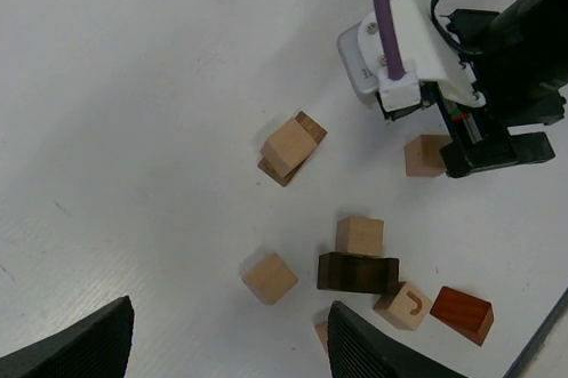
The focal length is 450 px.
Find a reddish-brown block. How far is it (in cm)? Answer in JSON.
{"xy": [461, 311], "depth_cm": 38.4}
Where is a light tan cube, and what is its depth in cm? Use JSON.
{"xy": [288, 147], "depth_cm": 34.3}
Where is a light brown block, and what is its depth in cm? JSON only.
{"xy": [271, 279], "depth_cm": 34.7}
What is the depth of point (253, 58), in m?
0.39
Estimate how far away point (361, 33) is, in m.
0.24
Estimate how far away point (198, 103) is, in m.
0.38
